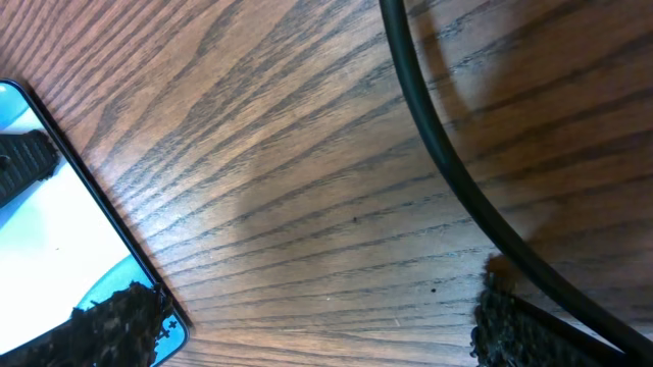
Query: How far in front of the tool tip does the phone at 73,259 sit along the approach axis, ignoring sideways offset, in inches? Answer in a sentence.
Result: The approach-axis offset between the TCP and the phone at 73,259 is 3.5 in.
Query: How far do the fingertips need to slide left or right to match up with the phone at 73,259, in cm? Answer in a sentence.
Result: To line the gripper up with the phone at 73,259, it needs to move 15.2 cm to the left.
